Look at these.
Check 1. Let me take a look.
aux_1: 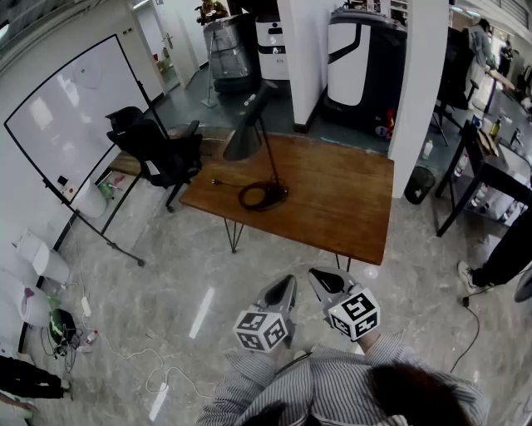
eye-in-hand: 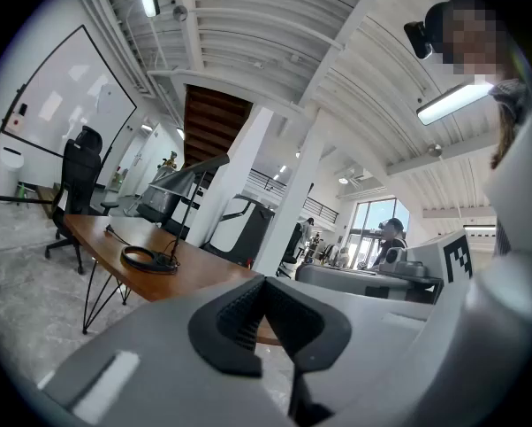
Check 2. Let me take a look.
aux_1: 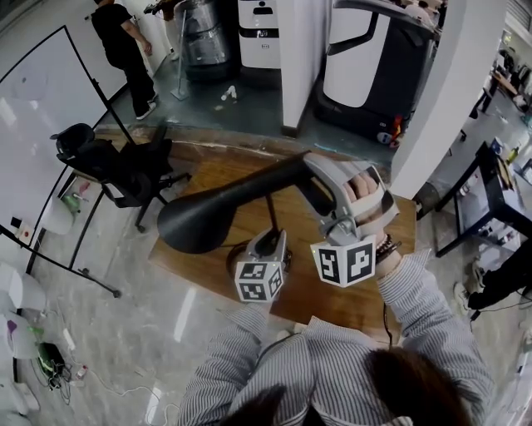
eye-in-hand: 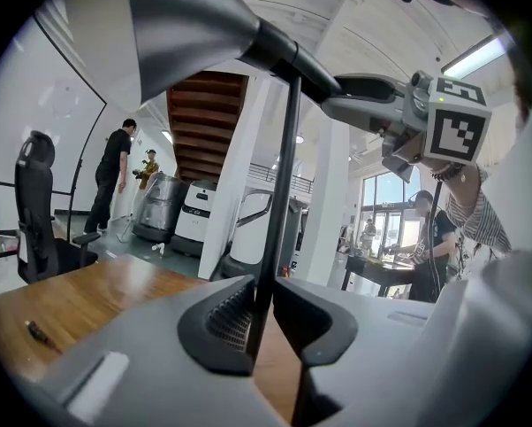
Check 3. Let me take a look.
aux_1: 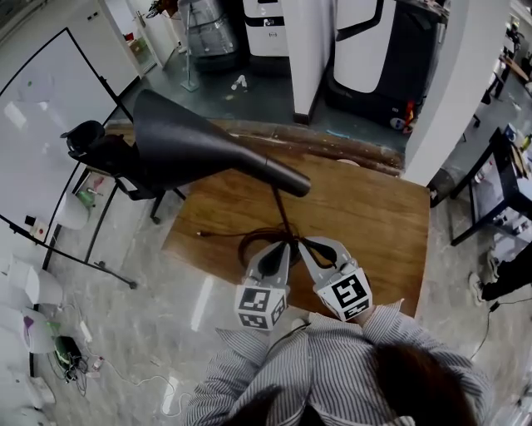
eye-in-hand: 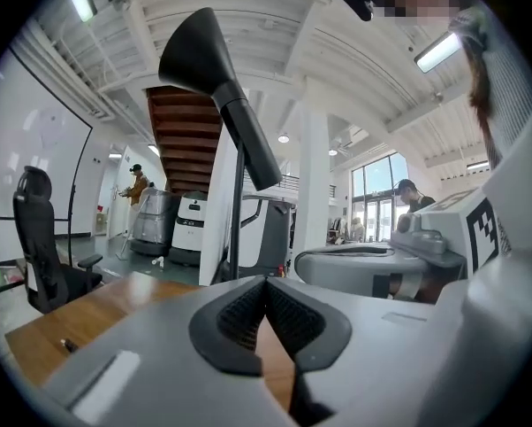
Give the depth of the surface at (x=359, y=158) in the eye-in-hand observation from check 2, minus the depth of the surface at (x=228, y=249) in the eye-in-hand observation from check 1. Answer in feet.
15.1
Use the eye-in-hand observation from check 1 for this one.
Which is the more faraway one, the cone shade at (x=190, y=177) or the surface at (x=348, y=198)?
surface at (x=348, y=198)
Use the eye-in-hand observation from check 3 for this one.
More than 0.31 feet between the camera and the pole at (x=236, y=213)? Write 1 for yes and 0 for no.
1
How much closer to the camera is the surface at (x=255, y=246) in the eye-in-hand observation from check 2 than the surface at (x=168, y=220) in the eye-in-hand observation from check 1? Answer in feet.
2.1
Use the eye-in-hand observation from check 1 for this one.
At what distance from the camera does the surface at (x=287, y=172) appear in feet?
23.0
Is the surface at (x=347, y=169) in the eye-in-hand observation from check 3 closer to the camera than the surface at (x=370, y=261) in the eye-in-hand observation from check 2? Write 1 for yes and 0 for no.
0
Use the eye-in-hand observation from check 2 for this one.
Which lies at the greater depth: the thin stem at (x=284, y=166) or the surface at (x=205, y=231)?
surface at (x=205, y=231)
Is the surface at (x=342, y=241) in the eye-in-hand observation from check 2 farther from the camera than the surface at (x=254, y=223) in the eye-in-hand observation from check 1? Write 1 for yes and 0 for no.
1
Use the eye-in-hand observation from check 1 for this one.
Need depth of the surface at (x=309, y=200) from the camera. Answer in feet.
24.4
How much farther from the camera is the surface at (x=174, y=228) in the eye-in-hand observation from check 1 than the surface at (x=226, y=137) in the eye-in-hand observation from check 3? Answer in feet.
2.6
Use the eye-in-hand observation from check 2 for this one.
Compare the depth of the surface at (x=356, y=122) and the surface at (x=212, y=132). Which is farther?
surface at (x=212, y=132)
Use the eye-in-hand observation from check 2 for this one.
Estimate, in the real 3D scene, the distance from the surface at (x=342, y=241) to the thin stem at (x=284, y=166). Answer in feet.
28.0
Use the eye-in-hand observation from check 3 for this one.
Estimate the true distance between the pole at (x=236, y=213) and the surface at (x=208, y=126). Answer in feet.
7.8
